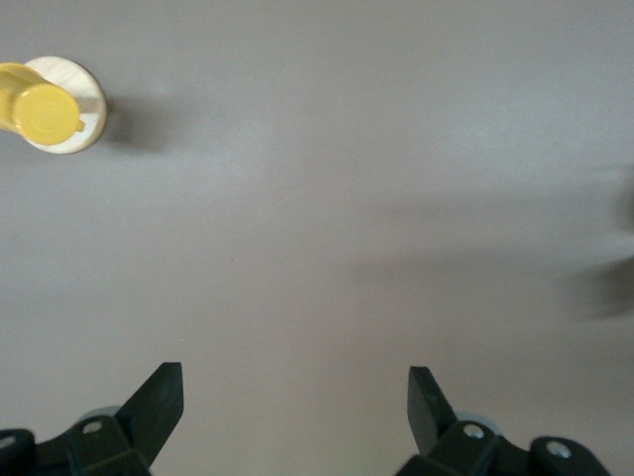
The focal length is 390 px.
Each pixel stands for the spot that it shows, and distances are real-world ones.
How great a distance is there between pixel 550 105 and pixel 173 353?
27.10 inches

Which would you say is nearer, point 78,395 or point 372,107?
point 372,107

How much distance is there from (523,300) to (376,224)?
0.879 ft

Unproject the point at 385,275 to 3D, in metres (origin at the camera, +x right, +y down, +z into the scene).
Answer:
(0.102, 0.051, 0.597)

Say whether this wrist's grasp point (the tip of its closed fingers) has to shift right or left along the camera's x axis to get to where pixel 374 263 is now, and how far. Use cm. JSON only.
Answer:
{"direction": "right", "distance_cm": 9.5}

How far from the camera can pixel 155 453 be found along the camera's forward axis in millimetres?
131

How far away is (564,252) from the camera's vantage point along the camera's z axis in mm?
596

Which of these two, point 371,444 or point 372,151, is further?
point 371,444

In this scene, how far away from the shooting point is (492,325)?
0.614 m

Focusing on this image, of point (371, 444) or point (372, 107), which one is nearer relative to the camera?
point (372, 107)

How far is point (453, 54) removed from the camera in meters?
0.544

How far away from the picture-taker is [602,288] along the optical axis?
0.607m

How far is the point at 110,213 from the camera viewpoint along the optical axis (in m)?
0.574

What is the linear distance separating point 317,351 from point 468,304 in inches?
9.88

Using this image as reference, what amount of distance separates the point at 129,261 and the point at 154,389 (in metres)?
0.515

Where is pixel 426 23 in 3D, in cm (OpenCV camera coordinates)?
(15.0, -30.8, 53.7)

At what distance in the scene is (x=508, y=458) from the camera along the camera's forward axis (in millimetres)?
101

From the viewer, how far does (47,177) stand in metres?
0.562

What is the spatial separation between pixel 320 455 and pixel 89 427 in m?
0.631

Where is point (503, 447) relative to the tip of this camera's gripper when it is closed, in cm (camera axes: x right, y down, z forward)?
(6.0, -0.6, -6.1)

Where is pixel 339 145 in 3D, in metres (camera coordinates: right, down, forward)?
(0.028, -0.142, 0.563)

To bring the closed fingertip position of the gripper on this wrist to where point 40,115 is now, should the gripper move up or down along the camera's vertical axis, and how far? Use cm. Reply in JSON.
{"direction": "up", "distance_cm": 19.7}

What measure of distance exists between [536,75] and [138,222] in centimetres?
62.5

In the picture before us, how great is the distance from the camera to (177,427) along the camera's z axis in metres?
0.635

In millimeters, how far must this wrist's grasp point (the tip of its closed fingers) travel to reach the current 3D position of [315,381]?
489
